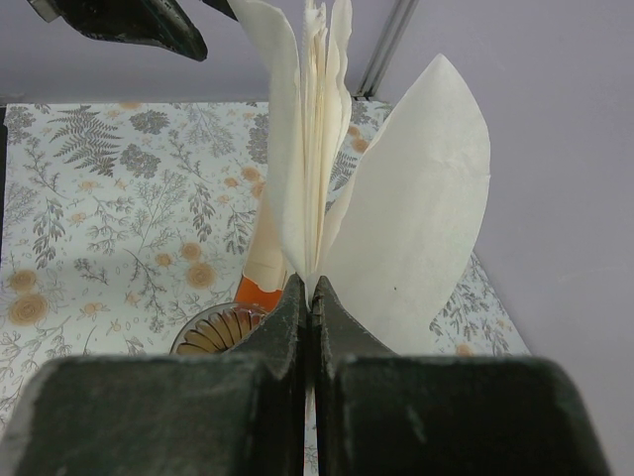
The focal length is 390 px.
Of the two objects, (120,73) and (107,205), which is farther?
(120,73)

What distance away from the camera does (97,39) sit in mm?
178

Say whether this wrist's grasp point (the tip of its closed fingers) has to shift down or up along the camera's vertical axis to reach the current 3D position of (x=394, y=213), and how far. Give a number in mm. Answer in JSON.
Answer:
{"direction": "up", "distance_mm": 28}

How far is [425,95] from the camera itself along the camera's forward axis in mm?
155

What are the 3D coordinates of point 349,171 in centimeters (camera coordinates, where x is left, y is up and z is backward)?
(-6.3, 12.7, -72.3)

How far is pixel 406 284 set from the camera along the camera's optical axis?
0.511 feet

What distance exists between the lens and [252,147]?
690 millimetres

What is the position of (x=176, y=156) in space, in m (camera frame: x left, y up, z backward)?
(0.227, 0.136, -0.634)

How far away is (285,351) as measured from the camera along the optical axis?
7.8 centimetres

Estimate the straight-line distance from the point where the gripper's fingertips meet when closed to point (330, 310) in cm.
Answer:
4.4

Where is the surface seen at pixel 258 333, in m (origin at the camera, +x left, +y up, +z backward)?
(0.013, -0.022, -0.091)

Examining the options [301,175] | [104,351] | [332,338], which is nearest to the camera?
[332,338]

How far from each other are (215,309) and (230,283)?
0.191 metres

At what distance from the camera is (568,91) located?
0.516 meters

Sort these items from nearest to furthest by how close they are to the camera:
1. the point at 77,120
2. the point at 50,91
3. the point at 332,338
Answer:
1. the point at 332,338
2. the point at 77,120
3. the point at 50,91

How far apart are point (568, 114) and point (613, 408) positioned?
40.2 centimetres

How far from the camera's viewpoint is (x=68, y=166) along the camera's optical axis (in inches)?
22.54

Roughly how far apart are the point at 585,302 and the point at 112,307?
0.634 metres

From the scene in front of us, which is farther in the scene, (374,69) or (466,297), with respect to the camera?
(374,69)

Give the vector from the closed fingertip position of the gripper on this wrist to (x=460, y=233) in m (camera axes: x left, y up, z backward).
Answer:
(-0.060, 0.020, -0.007)

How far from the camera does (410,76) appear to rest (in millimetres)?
788

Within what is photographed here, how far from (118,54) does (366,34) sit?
0.469 m

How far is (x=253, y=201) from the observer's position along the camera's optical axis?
24.70 inches

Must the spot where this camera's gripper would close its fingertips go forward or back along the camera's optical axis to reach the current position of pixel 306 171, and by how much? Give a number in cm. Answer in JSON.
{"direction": "back", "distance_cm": 3.2}

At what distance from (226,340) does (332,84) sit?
12.53 inches

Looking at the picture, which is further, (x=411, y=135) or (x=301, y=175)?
(x=411, y=135)

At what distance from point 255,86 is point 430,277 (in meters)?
0.748
